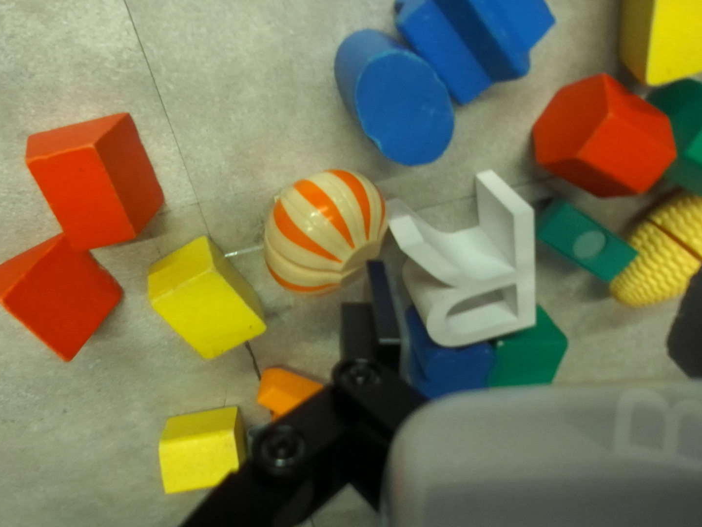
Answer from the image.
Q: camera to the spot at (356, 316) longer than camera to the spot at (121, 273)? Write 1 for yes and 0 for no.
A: 0
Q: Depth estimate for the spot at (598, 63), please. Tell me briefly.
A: I'd say 23.0 centimeters.
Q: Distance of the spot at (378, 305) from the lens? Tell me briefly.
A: 12.4 centimeters from the camera.
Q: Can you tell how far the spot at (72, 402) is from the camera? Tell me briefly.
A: 27.4 centimeters or so.
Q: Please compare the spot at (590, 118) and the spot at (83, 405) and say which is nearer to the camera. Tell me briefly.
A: The spot at (590, 118).
